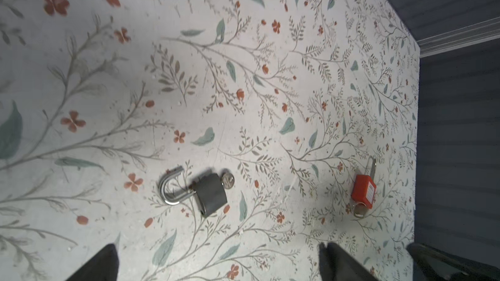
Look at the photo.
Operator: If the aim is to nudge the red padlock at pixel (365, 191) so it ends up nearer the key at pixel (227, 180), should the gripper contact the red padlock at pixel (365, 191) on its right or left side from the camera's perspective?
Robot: Right
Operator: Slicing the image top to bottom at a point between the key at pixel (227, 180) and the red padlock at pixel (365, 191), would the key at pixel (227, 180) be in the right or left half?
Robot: Left
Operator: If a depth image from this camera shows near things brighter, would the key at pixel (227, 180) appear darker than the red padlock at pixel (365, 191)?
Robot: No
